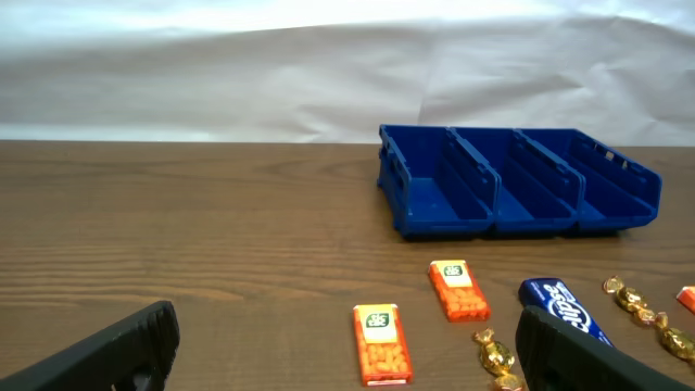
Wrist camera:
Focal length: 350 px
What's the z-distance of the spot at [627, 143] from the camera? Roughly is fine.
0.69 m
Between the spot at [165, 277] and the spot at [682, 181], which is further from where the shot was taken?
the spot at [682, 181]
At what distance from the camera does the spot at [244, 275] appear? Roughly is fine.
0.34 m
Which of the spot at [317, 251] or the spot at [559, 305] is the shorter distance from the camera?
the spot at [559, 305]
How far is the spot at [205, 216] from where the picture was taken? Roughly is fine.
0.42 m
